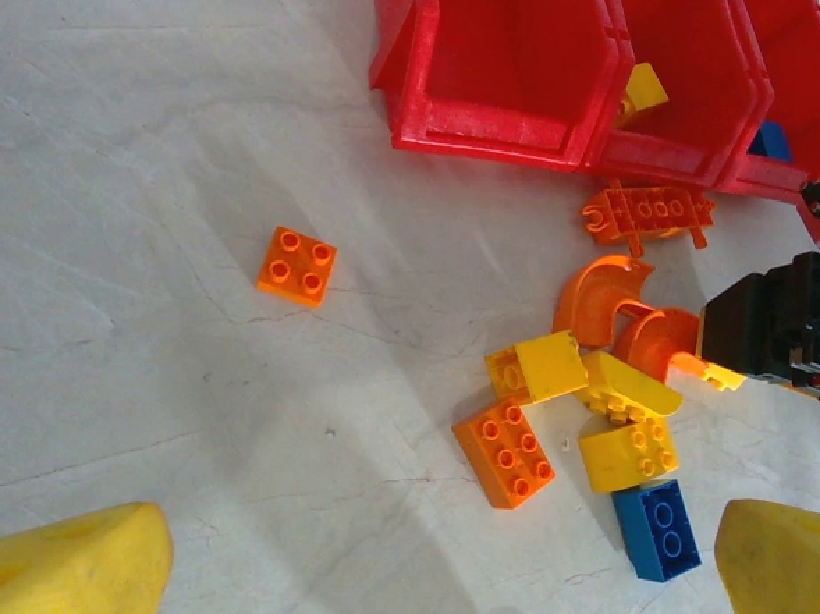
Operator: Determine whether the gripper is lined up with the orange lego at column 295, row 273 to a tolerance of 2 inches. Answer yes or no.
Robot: no
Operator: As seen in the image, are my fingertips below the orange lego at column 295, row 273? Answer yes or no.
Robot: Yes.
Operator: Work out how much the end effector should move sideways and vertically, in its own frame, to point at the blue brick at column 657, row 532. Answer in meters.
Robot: Shift 0.122 meters right and 0.163 meters down.
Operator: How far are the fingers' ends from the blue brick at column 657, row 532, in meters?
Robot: Approximately 0.254 meters.
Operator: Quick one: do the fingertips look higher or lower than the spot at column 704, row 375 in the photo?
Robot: The fingertips are lower in the photo.
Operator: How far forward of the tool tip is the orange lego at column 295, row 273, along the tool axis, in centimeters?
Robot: About 17.7 centimeters, forward only.
